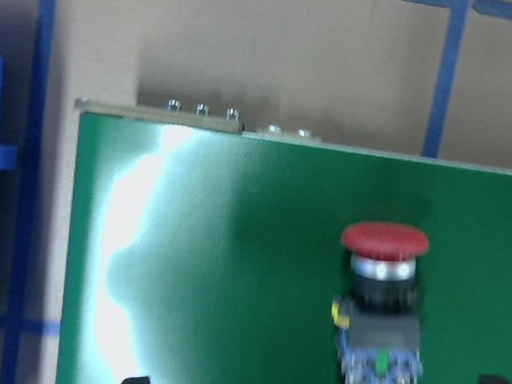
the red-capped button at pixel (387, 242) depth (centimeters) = 25.2
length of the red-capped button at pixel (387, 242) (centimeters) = 4.2
